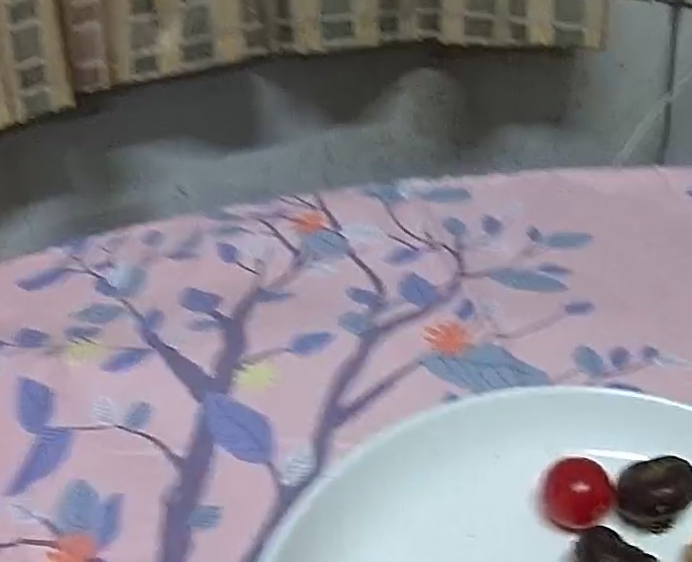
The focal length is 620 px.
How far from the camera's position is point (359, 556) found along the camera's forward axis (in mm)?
211

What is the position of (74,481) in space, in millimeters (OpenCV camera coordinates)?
(-137, 90, 273)

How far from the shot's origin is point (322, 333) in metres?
0.354

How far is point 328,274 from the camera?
42.4cm

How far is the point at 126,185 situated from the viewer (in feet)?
3.091

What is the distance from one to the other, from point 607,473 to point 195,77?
840mm

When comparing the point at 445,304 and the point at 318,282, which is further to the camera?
the point at 318,282

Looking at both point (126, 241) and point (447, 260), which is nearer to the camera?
point (447, 260)

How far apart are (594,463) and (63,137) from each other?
907 millimetres

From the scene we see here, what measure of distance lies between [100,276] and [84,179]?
1.790ft

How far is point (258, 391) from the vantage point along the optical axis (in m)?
0.318

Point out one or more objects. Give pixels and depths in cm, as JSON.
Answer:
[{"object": "white round plate", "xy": [443, 454], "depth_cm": 24.5}]

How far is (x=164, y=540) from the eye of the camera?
0.240 m

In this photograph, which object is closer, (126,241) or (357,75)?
(126,241)

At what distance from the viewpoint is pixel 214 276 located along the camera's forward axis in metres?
0.434

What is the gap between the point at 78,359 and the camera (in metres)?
0.354

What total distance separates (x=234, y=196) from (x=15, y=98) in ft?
1.302

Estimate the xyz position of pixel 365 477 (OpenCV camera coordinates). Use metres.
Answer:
(0.007, 0.075, 0.229)
